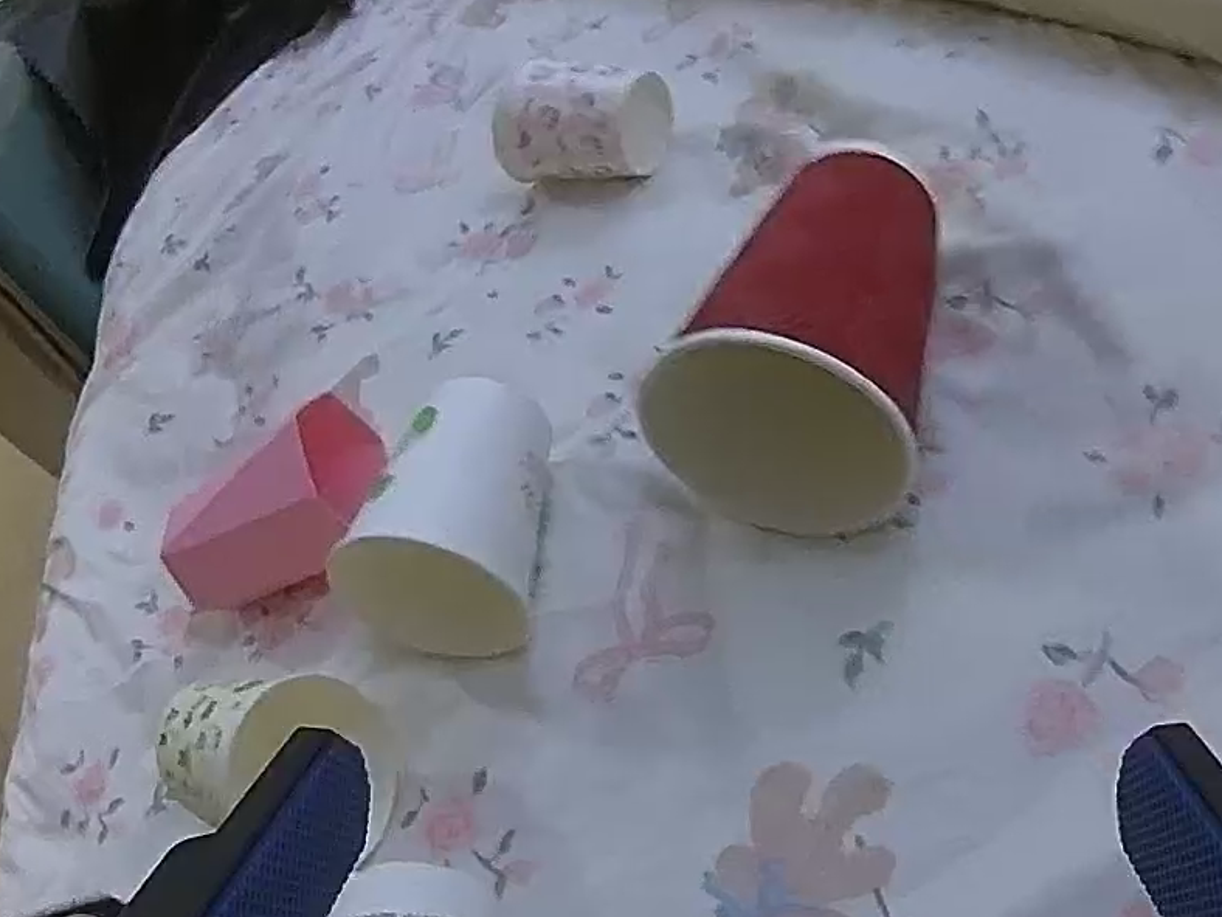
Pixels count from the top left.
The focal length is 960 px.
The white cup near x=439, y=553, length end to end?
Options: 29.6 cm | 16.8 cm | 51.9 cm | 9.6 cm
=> 9.6 cm
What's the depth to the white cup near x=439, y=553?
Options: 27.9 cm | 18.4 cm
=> 27.9 cm
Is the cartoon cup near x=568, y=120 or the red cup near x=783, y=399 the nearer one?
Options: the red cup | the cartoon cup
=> the red cup
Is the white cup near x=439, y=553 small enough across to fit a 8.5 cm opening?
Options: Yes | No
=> Yes
